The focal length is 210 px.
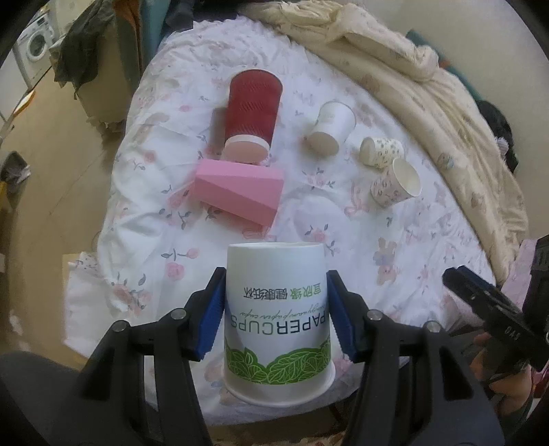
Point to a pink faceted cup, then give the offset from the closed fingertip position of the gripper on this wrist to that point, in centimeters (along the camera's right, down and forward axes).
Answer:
(238,191), offset (-3.8, -6.4, 8.4)

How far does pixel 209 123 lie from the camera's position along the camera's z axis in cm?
27.2

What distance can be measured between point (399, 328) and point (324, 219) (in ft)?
0.769

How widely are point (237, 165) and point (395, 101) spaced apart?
47.1 cm

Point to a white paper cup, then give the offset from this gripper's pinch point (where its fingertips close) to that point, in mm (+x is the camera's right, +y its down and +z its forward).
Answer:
(276, 319), offset (0, 8, -47)

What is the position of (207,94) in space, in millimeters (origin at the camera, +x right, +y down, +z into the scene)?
(-122, -225, 316)

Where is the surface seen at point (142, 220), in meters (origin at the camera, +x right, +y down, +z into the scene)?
(-0.145, 0.001, 0.197)

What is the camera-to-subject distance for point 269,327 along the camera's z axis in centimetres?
8.3

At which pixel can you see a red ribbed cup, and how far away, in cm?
(253, 116), 25.0 cm

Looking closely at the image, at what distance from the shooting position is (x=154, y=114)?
0.803 ft

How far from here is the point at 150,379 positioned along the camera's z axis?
138 mm

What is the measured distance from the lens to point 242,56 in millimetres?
387

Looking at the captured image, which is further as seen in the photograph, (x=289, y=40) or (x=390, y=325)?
(x=289, y=40)

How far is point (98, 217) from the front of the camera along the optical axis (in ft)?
2.025

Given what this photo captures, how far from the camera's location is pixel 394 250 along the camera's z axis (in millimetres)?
309

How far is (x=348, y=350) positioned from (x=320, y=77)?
1.849 ft

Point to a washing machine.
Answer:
(35, 47)

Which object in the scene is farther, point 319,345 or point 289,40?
point 289,40

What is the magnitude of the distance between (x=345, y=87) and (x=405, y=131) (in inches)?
7.57

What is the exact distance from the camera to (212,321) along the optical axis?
83 millimetres

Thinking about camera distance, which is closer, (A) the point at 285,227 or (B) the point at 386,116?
(A) the point at 285,227
